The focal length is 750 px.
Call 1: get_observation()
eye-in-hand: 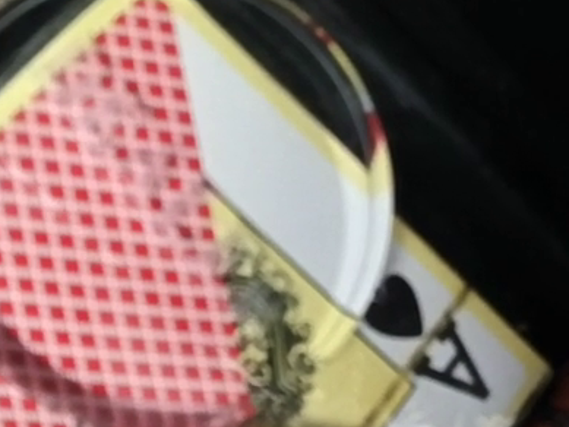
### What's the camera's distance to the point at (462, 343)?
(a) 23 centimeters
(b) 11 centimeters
(b)

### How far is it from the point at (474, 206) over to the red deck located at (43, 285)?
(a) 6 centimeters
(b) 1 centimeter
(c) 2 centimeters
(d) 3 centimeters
(a)

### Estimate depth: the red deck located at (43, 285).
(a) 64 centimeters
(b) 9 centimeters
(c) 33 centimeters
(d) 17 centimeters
(b)

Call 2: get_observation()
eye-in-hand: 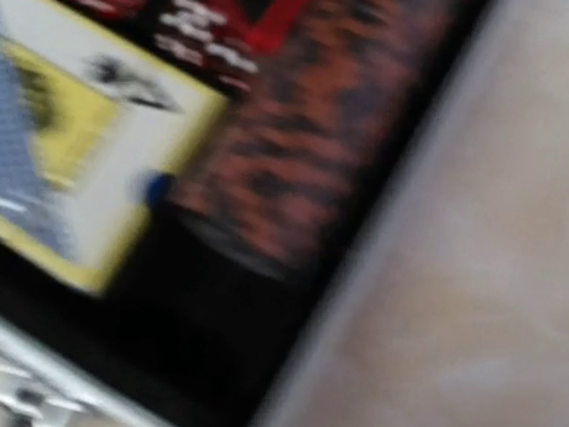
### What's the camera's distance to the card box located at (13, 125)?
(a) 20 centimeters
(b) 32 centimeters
(a)

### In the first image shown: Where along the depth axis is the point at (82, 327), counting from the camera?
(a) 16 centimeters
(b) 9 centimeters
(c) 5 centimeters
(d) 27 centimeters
(b)

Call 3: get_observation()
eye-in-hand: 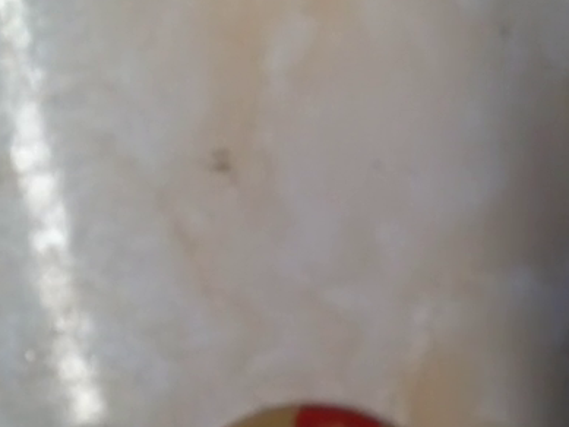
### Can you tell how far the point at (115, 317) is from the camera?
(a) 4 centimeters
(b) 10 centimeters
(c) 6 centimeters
(b)

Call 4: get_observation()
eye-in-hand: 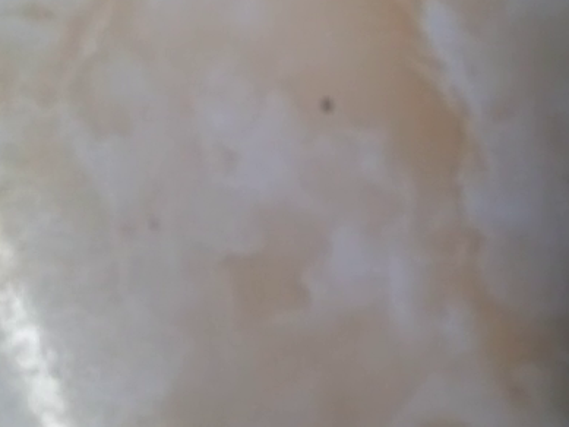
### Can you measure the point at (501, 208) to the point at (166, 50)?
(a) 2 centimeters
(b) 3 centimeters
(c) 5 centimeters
(c)

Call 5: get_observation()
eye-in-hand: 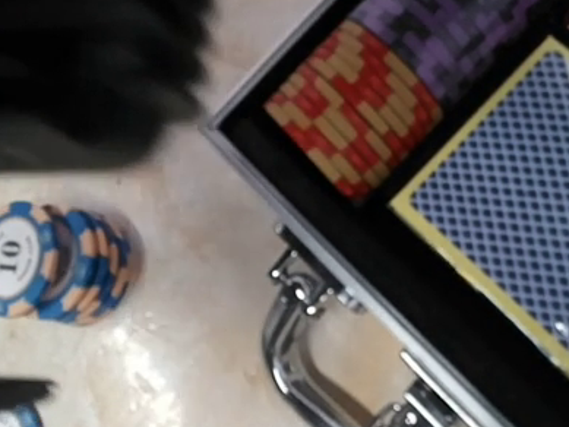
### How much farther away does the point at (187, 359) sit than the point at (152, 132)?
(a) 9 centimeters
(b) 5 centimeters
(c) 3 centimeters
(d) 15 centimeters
(d)

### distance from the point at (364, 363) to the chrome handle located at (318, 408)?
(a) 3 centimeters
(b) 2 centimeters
(b)

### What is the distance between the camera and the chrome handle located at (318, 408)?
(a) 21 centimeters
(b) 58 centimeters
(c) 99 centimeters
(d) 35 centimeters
(a)

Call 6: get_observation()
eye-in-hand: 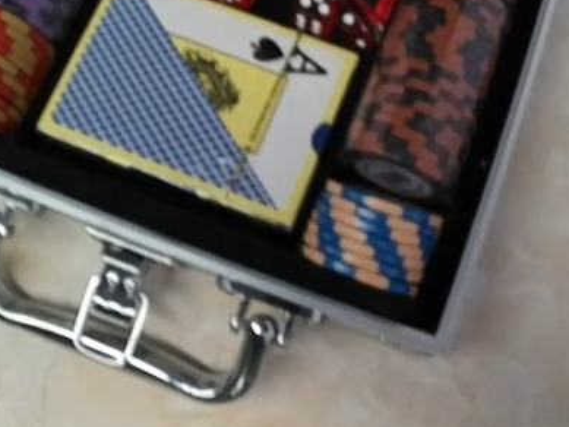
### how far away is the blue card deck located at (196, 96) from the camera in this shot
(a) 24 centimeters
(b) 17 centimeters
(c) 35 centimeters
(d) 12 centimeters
(a)

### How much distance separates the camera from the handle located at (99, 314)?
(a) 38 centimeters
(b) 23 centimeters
(b)

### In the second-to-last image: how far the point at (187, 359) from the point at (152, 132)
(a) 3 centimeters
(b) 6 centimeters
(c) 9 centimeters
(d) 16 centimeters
(d)

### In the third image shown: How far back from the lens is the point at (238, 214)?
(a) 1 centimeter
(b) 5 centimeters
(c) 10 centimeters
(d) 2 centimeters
(c)

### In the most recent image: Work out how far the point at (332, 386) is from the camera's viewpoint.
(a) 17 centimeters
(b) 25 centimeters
(b)

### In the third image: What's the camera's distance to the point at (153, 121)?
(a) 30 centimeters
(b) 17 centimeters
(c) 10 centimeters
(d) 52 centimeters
(c)

